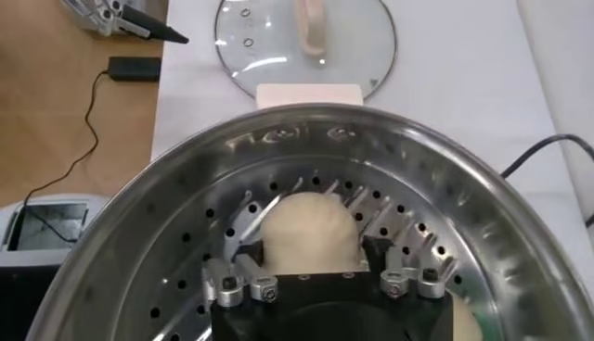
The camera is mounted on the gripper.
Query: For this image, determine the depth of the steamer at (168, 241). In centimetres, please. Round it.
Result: About 23 cm.
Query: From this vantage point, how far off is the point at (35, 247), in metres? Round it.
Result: About 0.82 m.
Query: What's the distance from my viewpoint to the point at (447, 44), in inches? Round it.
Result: About 19 in.
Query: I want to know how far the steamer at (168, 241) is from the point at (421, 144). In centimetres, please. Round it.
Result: About 19 cm.
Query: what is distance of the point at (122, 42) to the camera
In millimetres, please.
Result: About 1284 mm.
